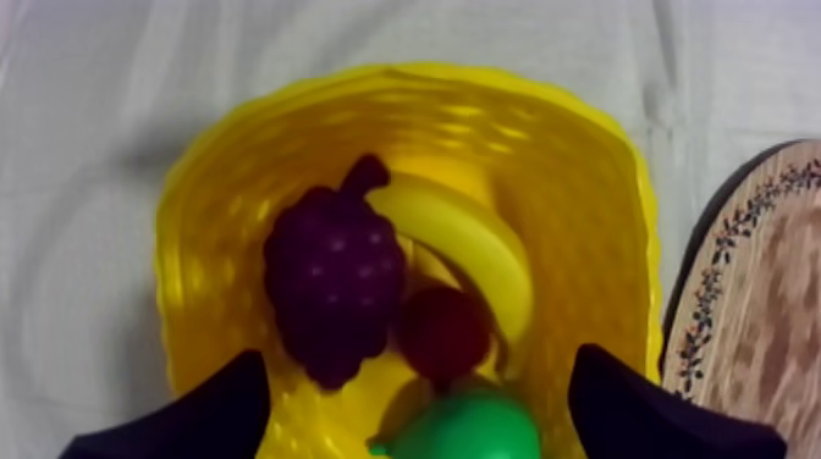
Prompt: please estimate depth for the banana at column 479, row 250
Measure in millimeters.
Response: It's about 243 millimeters away.

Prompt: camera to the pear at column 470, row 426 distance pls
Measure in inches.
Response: Around 8.7 inches.

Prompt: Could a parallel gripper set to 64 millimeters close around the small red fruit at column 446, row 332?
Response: yes

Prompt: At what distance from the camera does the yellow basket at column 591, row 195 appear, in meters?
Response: Approximately 0.194 meters.

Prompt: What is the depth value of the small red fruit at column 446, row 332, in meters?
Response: Roughly 0.236 meters from the viewpoint.

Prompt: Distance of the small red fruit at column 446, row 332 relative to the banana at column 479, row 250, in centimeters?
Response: Estimated: 4.5 centimeters.

